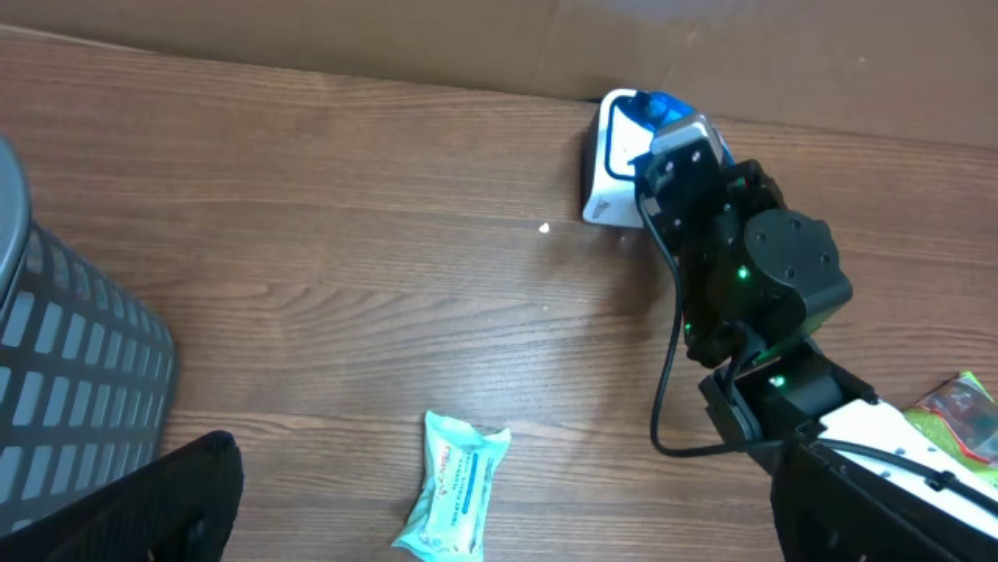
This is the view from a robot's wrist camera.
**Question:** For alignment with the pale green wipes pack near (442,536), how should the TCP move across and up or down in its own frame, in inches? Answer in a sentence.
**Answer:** In the tool frame, pointing the fingers straight at the pale green wipes pack near (442,536) calls for a shift of 1.9in left and 11.8in down.

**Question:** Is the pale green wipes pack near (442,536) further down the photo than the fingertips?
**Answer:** Yes.

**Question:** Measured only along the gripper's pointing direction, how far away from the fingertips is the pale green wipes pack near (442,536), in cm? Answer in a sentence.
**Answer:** The approach-axis offset between the TCP and the pale green wipes pack near (442,536) is 21.2cm.

